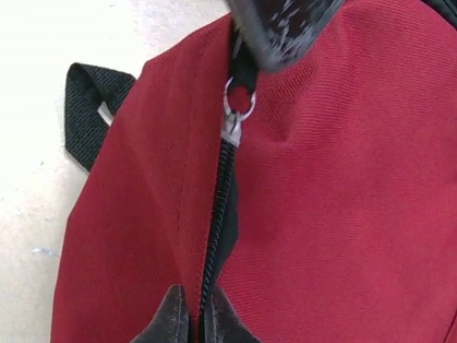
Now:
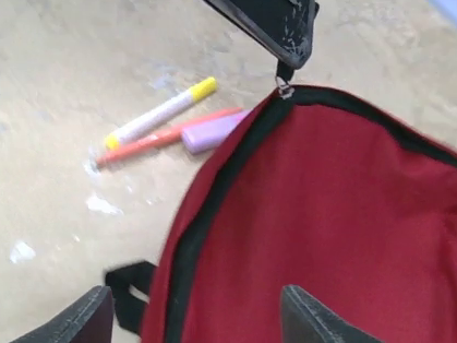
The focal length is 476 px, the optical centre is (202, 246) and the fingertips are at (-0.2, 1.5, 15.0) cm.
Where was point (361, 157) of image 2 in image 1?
[437, 85]
